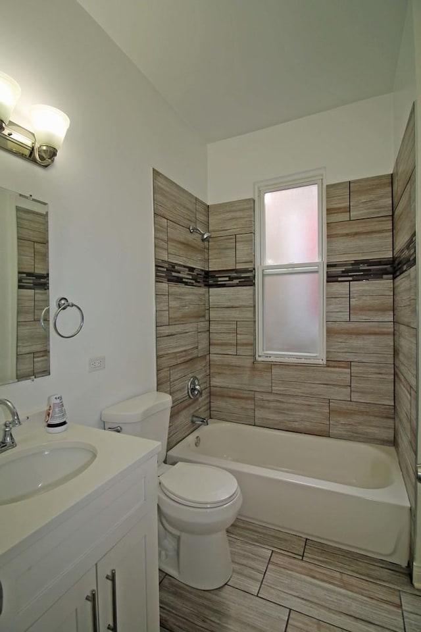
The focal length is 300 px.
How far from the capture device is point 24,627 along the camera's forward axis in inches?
26.9

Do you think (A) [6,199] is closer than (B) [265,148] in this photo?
Yes

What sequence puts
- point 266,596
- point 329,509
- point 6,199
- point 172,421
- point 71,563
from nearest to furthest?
1. point 71,563
2. point 6,199
3. point 266,596
4. point 329,509
5. point 172,421

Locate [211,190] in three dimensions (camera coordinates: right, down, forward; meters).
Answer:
(0.01, -1.18, 2.84)

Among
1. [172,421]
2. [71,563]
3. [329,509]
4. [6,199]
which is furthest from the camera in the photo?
[172,421]

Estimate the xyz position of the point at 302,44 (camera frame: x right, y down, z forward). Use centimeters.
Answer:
(54, -159, 177)

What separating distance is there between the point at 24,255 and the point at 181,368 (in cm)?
142

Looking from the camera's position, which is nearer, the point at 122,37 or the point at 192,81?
the point at 122,37

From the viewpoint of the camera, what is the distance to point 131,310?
73.5 inches

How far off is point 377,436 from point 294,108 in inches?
101

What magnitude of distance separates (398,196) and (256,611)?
244 centimetres

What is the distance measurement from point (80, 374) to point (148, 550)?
2.67ft

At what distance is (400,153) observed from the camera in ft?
6.36

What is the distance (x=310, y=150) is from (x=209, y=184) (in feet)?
2.99

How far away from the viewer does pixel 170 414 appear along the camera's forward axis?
7.22 ft

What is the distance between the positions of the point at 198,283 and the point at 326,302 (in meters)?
1.08

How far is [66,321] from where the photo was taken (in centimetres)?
144

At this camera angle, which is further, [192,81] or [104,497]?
[192,81]

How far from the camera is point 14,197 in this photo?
1214 mm

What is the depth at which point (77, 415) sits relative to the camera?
149 centimetres

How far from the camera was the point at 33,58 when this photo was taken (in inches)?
50.6

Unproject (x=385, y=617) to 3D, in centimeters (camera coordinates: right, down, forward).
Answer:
(79, 136, 137)

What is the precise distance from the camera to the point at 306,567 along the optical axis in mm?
1652
